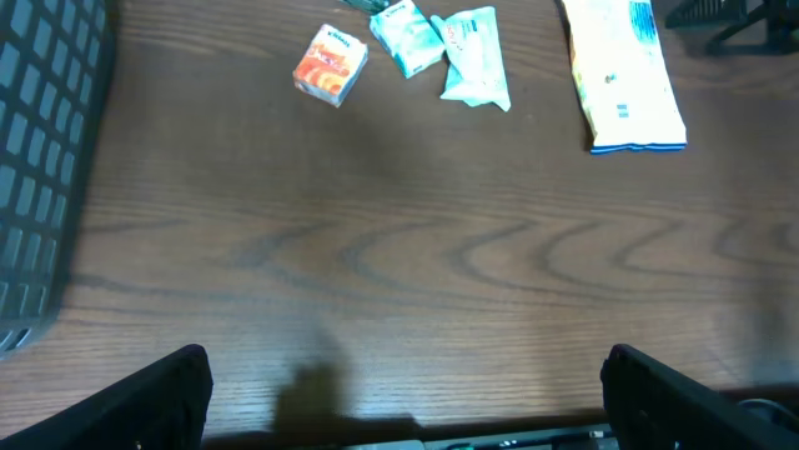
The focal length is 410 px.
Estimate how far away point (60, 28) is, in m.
0.315
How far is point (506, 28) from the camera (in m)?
0.500
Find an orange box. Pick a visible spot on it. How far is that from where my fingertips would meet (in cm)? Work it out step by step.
Where the fingertips would meet: pixel (397, 369), depth ≈ 9.5 cm
Orange box: pixel (333, 60), depth ≈ 41.8 cm
Forward = object depth - fingertip depth = 41.8 - 9.5 = 32.3 cm
Right of the fingertips ≈ -6.9 cm
Down from the fingertips ≈ -20.5 cm
Total distance = √(forward² + right² + down²) = √(32.3² + (-6.9)² + (-20.5)²) = 38.9 cm
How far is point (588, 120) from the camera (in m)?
0.489
